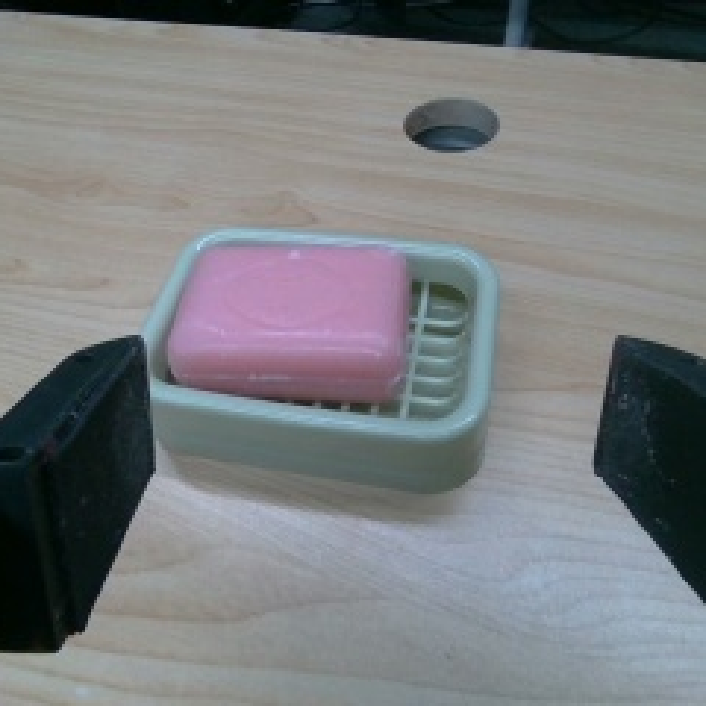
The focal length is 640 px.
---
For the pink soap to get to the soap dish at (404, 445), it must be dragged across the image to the right.
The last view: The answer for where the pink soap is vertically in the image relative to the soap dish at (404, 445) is up.
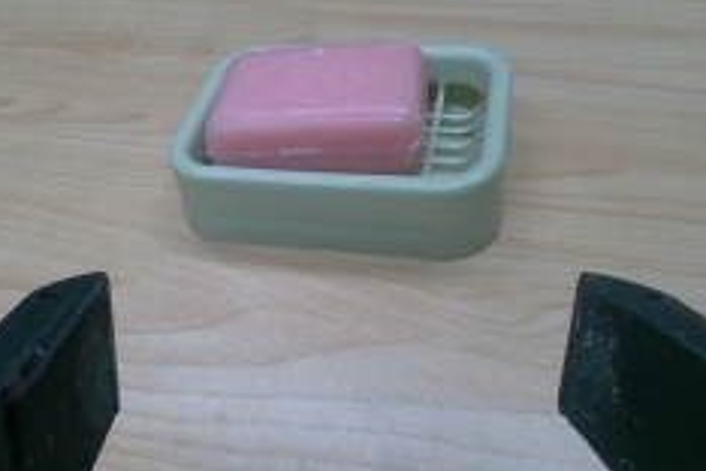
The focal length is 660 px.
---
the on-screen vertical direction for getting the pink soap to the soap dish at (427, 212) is down
